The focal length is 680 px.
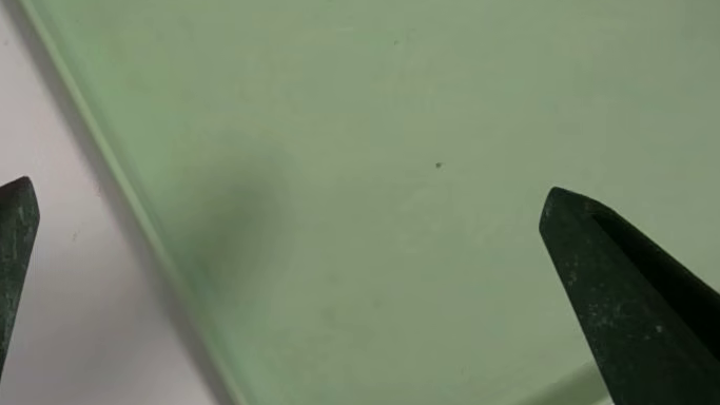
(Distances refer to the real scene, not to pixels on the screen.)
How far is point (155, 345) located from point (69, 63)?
89 millimetres

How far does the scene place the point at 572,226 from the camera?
4.68 inches

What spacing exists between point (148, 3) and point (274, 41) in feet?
0.13

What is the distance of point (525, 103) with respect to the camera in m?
0.23

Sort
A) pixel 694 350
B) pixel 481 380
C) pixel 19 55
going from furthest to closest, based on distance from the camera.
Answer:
pixel 481 380
pixel 19 55
pixel 694 350

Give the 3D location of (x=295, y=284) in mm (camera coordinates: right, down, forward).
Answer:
(-20, 25, 209)

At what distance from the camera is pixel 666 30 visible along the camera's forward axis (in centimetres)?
23.7

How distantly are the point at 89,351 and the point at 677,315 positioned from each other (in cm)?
16.0

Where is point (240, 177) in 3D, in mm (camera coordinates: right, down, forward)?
(-37, -8, 205)

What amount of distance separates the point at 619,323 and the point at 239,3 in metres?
0.15

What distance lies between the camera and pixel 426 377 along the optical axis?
21.8cm

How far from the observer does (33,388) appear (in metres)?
0.19

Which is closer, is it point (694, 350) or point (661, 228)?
point (694, 350)

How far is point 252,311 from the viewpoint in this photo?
0.674 feet

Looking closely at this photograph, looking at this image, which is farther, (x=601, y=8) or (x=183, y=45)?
(x=601, y=8)

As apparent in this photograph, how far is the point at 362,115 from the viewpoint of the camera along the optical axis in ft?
0.70

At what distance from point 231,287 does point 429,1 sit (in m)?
0.11

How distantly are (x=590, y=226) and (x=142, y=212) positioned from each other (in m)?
0.13

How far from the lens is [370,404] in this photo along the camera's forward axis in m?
0.21

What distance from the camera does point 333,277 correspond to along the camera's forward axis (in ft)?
0.69

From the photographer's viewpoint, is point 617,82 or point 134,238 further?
point 617,82

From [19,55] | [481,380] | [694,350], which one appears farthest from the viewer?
[481,380]

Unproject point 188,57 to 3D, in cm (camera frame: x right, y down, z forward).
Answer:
(-5.2, -4.4, 20.2)
